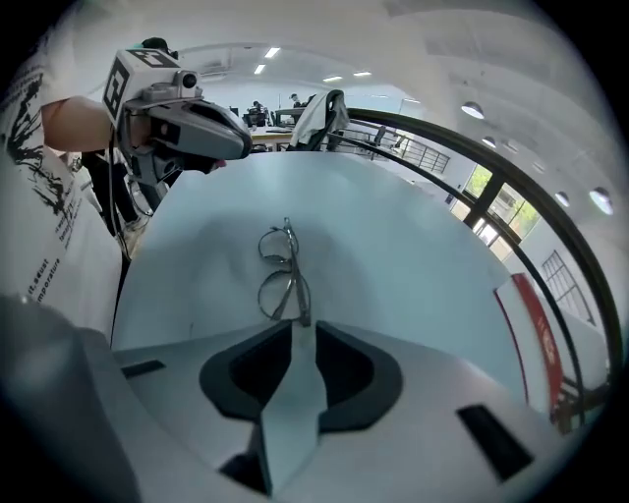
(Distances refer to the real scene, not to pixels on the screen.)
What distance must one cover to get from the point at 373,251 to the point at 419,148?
19.677ft

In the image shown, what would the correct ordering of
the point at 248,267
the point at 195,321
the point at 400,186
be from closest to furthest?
the point at 195,321 < the point at 248,267 < the point at 400,186

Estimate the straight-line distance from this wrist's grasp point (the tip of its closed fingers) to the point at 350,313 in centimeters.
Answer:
6.2

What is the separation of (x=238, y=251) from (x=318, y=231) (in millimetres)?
120

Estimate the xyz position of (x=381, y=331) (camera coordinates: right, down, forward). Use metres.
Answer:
(0.074, 0.082, 0.129)

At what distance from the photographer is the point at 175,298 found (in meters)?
0.128

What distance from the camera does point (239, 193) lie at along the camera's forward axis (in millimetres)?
293

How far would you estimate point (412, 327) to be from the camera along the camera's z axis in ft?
0.432

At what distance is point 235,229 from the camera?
0.213m

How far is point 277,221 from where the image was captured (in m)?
0.234

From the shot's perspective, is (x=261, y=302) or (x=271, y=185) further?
(x=271, y=185)

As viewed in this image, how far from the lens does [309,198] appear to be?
0.296 meters

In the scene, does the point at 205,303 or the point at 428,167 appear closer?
the point at 205,303

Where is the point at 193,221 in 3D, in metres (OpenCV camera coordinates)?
(-0.201, -0.050, 0.218)

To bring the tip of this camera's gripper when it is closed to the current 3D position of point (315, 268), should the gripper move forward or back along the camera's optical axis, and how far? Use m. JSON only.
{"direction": "forward", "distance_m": 0.071}

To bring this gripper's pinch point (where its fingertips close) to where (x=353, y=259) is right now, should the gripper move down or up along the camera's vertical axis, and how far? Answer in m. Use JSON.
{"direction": "up", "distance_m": 0.040}

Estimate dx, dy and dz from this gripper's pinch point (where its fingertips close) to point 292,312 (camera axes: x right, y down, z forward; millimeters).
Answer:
(-8, 8, 31)

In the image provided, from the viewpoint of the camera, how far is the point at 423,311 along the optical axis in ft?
0.474

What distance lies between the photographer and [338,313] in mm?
140

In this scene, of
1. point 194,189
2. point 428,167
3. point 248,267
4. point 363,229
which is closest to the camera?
point 248,267

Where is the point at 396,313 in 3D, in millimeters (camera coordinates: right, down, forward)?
(98, 71, 143)

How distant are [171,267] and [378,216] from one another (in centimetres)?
35.6

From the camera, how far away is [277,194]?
30.0 centimetres

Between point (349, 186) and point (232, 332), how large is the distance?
396 mm

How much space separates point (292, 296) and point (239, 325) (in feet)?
0.195

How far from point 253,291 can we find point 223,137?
0.489 feet

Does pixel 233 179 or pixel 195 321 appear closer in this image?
pixel 195 321
